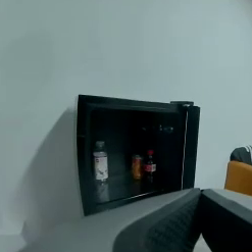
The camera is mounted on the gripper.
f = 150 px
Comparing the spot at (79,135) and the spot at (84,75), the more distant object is the spot at (84,75).
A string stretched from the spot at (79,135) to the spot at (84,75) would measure 0.466 meters.
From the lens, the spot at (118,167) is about 0.834 meters away.
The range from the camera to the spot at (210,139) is 1.143 meters.
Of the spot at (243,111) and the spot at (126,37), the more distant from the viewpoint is the spot at (243,111).
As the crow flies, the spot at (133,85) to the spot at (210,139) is 0.776 meters.
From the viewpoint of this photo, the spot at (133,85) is 0.905 meters away.
